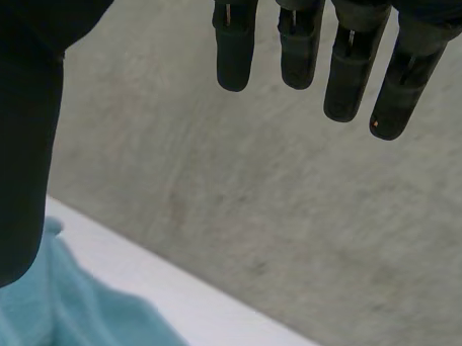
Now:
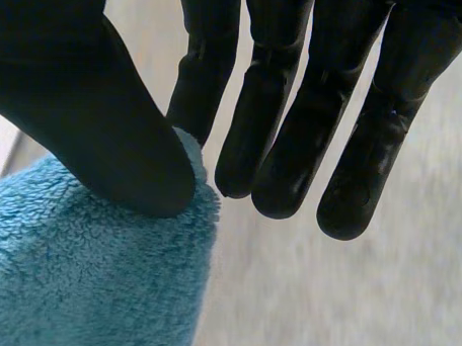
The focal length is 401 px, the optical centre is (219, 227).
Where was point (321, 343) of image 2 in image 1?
[293, 183]
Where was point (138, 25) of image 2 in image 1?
out of view
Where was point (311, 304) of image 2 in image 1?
[285, 145]
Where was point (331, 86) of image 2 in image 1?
moved
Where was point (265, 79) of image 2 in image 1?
moved
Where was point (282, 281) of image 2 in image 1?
[256, 125]
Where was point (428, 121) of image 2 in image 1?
out of view
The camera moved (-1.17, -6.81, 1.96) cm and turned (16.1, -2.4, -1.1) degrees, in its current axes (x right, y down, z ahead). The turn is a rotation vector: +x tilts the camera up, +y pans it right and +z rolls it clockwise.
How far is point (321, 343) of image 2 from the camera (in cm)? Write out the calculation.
Match in image 1: (293, 183)
Lens distortion: small
Corrected for the turn = (293, 183) rotated by (-16.1, 2.4, 1.1) degrees = (311, 298)
Shift in y = 298 - 343 = -45 px
Pixels from centre = 298 - 227 = 71 px
Depth = (focal length * move down - pixels from centre * move ahead) / shift = (401 * (-6.81) - 71 * 1.96) / (-45) = (-2730.81 - 139.16) / (-45) = -2869.97 / (-45) = 63.8 cm
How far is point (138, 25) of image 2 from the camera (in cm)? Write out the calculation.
Match in image 1: out of view, so can't triangulate
Estimated depth ≈ 82.5 cm
